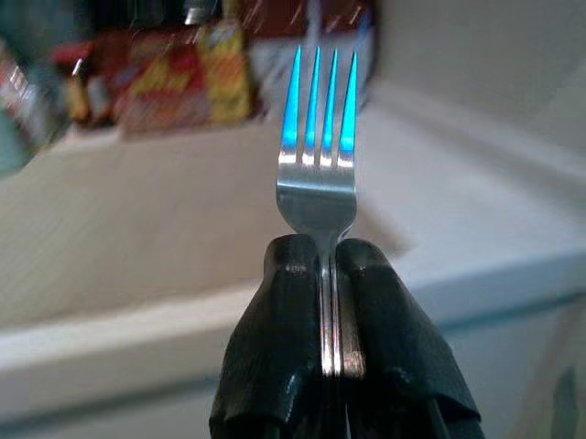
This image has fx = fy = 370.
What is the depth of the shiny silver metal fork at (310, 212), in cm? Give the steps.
Actual size ~ 2.3 cm
Opposite edges: (281, 212), (355, 212)
Size in pixels = 355 - 281 = 74 px
Depth = focal length * actual size / size in pixels = 370 * 2.3 / 74 = 11.5 cm
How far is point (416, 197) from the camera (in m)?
0.29
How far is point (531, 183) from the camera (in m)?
0.27
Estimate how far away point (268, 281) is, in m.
0.07
